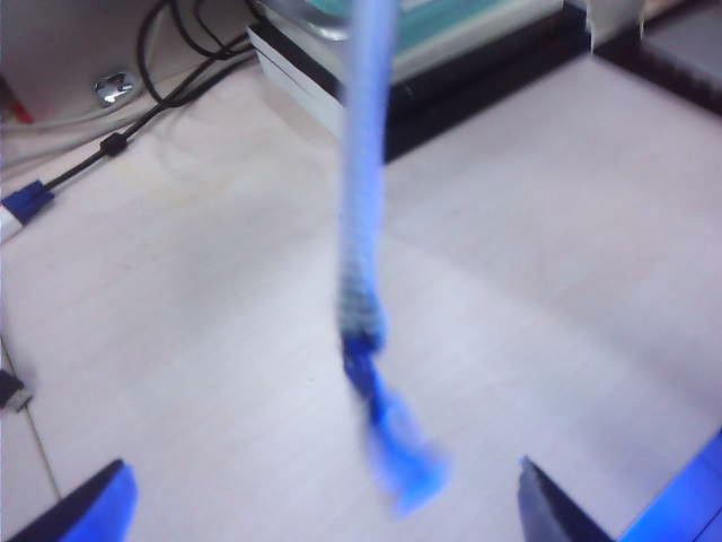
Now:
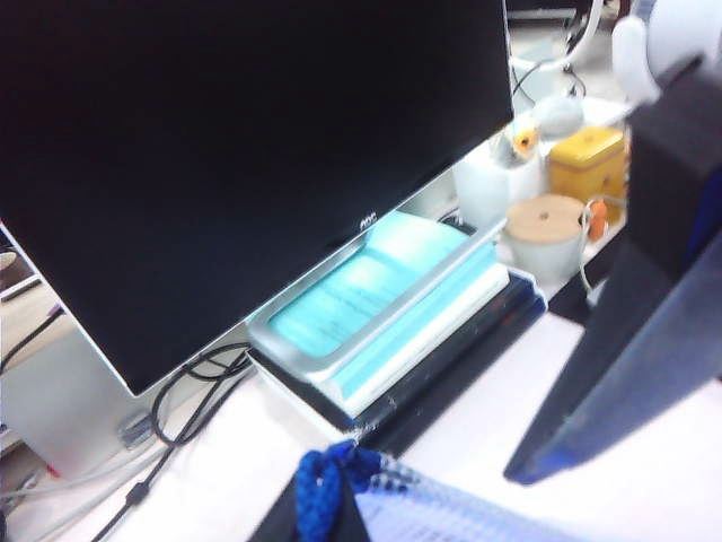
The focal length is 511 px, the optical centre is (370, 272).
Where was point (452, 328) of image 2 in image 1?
[490, 36]
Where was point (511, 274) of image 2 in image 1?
[566, 2]
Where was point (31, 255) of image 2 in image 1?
out of view
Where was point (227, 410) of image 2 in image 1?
[218, 91]
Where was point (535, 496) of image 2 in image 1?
[538, 205]
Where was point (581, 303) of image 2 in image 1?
[632, 51]
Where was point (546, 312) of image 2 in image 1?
[591, 52]
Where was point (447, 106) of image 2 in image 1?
out of view
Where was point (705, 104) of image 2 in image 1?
out of view
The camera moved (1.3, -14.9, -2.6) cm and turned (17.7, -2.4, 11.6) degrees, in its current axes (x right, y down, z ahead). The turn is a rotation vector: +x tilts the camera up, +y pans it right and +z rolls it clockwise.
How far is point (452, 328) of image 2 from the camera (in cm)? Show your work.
Same point in image 1: (490, 36)
Lens distortion: small
Corrected for the turn = (490, 36) rotated by (-17.7, 2.4, -11.6) degrees = (470, 187)
Disparity in y = 187 - 328 = -141 px
Pixels from centre = 187 - 272 = -85 px
Depth = (focal length * move down - pixels from centre * move ahead) / disparity = (511 * (-14.9) - (-85) * (-2.6)) / (-141) = (-7613.9 - 221) / (-141) = -7834.9 / (-141) = 55.6 cm
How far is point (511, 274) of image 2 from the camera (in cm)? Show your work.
Same point in image 1: (566, 2)
Lens distortion: small
Corrected for the turn = (566, 2) rotated by (-17.7, 2.4, -11.6) degrees = (529, 146)
Disparity in y = 146 - 274 = -128 px
Pixels from centre = 146 - 272 = -126 px
Depth = (focal length * move down - pixels from centre * move ahead) / disparity = (511 * (-14.9) - (-126) * (-2.6)) / (-128) = (-7613.9 - 327.6) / (-128) = -7941.5 / (-128) = 62.0 cm
